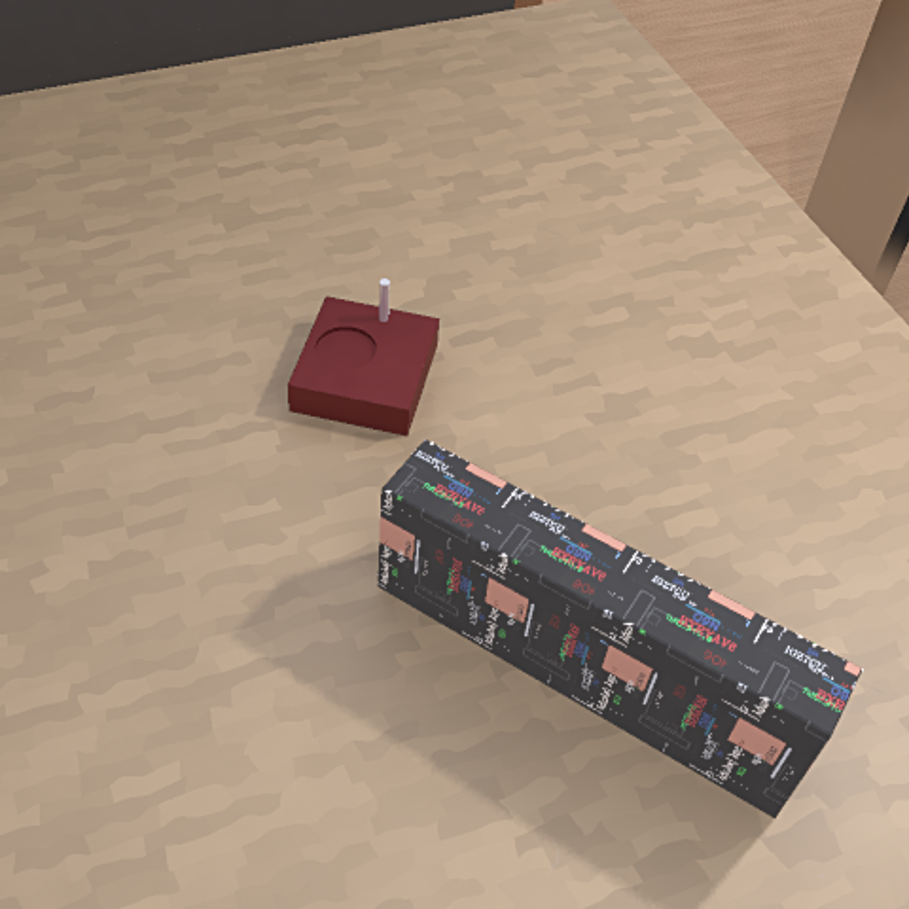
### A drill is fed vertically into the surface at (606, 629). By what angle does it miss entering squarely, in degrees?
90 deg

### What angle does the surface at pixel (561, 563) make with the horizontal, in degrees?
0 deg

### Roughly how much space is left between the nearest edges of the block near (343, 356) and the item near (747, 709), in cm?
6.8 cm

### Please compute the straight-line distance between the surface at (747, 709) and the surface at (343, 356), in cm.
29.1 cm

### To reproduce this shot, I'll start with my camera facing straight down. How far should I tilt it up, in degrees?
40 deg

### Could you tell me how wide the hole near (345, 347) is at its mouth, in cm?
3.3 cm

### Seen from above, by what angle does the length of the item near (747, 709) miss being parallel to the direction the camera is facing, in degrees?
63 deg

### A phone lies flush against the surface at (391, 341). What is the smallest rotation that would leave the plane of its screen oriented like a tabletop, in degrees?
0 deg

